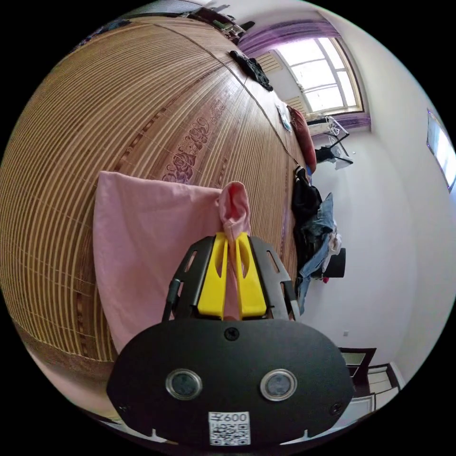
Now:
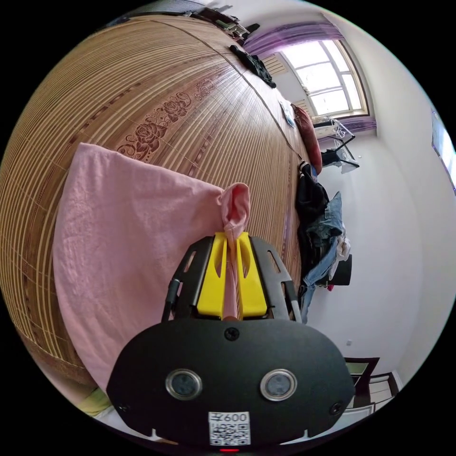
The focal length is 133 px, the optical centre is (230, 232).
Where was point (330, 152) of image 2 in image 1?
[325, 149]
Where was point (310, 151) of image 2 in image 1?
[305, 152]
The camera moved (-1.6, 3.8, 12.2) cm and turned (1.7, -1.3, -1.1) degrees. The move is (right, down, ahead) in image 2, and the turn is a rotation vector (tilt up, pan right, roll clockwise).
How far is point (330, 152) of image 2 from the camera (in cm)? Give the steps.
Same point in image 1: (325, 149)
Lens distortion: too large to triangulate
Estimated depth: about 337.6 cm
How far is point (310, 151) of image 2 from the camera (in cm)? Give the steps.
Same point in image 1: (305, 152)
Lens distortion: too large to triangulate
Estimated depth: about 188.3 cm
